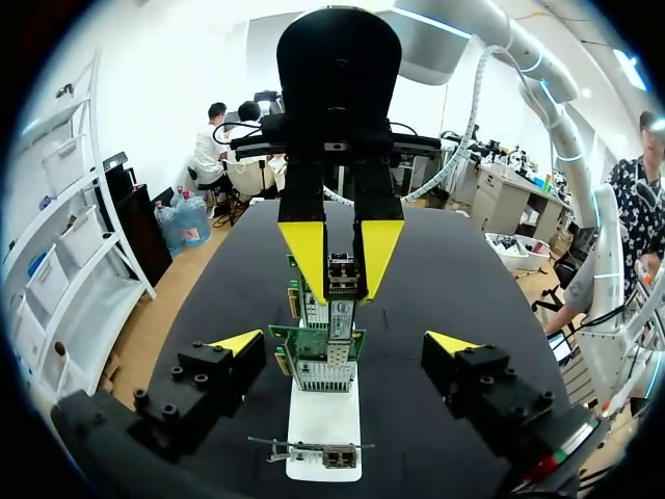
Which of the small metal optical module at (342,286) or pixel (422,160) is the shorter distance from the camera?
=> The small metal optical module at (342,286).
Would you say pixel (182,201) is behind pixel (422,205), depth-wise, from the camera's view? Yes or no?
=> No.
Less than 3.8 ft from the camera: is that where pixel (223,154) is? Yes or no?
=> No.
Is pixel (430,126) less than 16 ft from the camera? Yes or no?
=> Yes.
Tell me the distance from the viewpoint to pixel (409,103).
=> Approx. 7.2 ft.
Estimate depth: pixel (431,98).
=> Approx. 6.9 ft.
